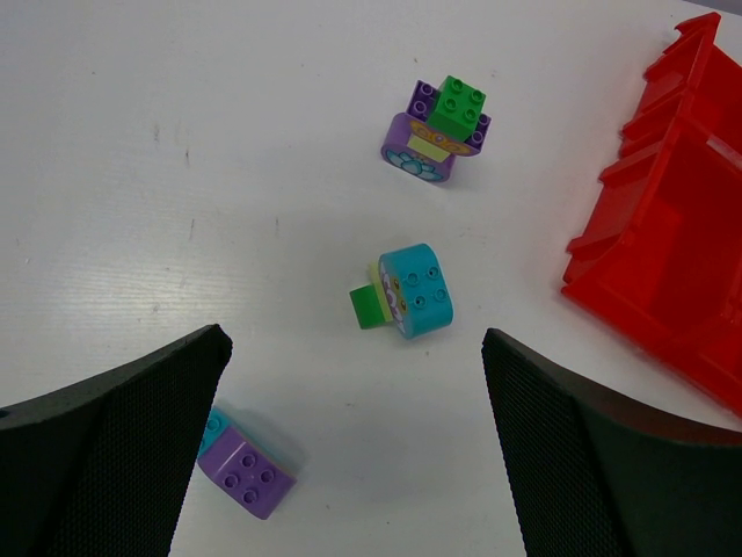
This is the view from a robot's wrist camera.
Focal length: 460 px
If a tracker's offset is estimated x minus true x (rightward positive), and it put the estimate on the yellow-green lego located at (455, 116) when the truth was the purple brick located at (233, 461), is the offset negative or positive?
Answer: positive
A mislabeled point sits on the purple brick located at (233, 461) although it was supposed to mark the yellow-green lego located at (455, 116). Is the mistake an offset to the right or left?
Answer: left
